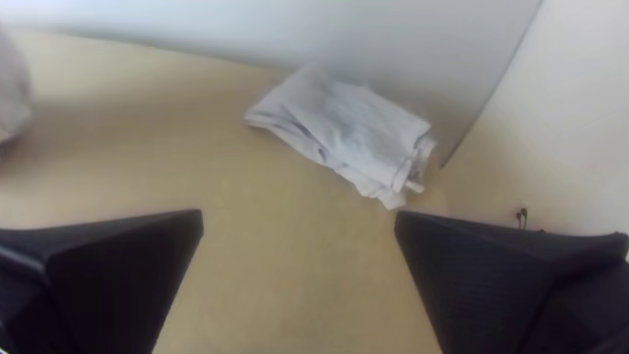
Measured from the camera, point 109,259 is 2.3in away.
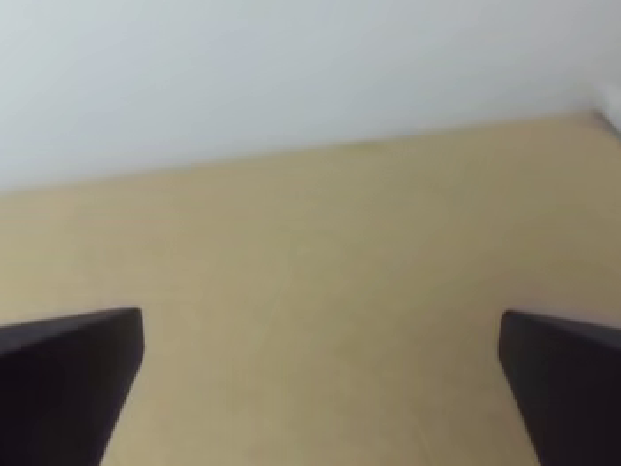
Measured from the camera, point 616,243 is 16.2in away.
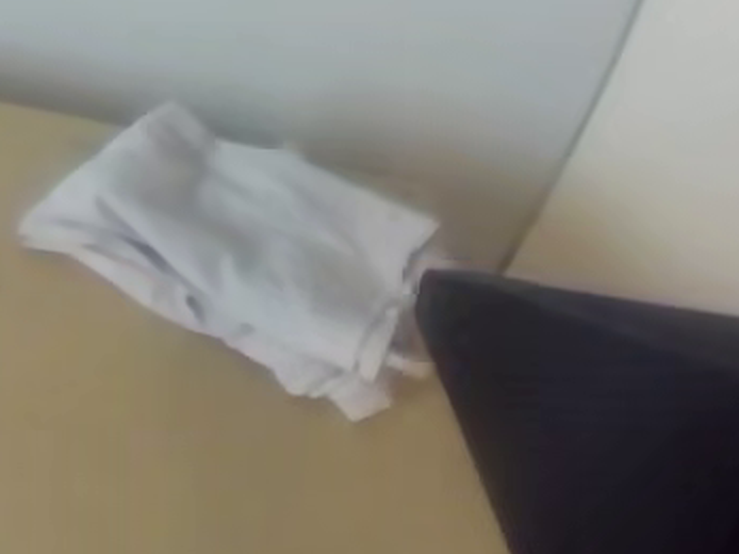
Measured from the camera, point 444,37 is 31.6in away.
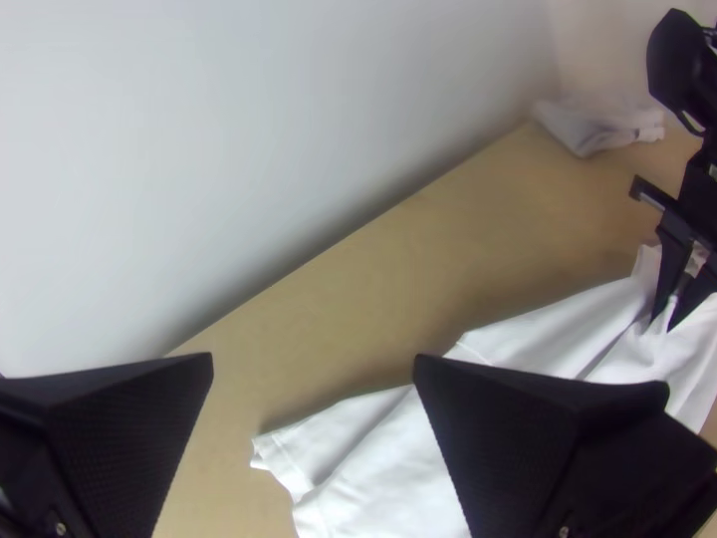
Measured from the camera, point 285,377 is 14.6in away.
